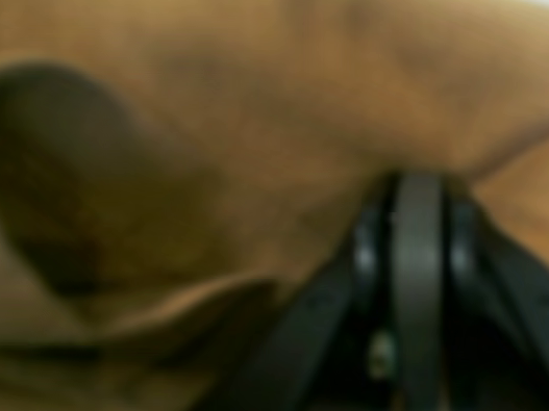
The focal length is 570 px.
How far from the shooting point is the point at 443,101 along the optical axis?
109 mm

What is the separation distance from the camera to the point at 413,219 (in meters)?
0.094

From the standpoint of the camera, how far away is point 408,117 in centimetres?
11.1

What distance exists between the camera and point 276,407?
0.062 m

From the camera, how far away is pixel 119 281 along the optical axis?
13.2cm

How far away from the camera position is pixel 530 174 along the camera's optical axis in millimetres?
109

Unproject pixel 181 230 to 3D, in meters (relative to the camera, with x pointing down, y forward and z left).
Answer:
(0.006, 0.128, 0.018)

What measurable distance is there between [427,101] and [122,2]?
0.193ft

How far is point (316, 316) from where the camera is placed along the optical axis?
0.258ft

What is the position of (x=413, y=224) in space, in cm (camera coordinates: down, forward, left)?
(0.3, 9.4, -2.3)

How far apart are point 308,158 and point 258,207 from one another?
0.050ft

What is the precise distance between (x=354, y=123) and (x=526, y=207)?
0.039 metres

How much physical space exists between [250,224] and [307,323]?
5.1 cm

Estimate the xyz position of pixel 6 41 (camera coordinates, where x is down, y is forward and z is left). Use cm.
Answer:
(-3.0, 12.5, 4.7)

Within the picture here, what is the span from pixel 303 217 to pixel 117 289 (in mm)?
42

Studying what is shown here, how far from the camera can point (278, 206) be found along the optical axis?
0.124m

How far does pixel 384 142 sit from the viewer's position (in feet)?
0.373
